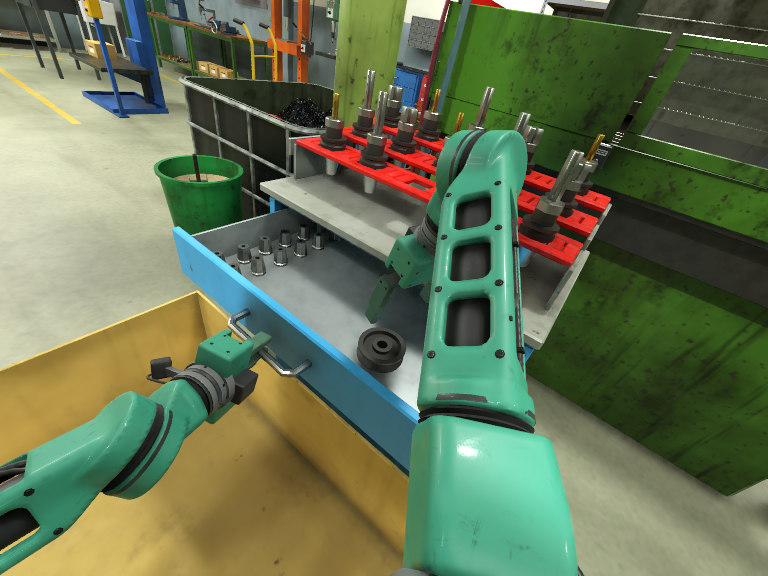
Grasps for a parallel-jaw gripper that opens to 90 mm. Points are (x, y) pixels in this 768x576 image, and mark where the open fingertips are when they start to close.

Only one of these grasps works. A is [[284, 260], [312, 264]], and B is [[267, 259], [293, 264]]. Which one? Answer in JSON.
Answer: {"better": "B", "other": "finger_hits_object"}

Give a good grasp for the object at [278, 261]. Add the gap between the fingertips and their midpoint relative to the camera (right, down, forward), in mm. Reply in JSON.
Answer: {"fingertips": [[266, 260], [295, 263]], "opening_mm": 66, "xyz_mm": [-247, -63, 776]}

